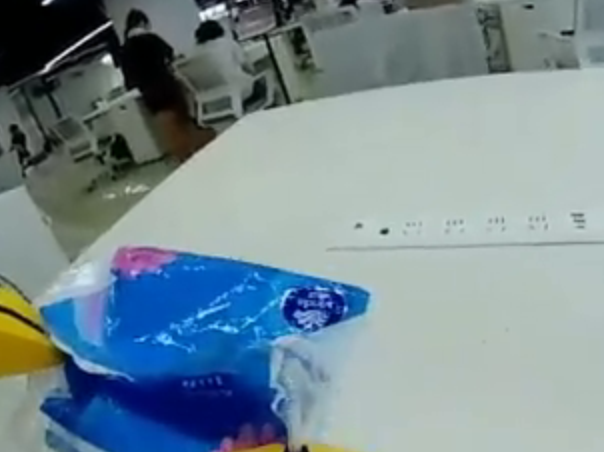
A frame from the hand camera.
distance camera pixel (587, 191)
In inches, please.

Depth: 14.7 in.

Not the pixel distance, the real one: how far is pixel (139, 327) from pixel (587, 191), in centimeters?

That's roughly 43.3 cm.

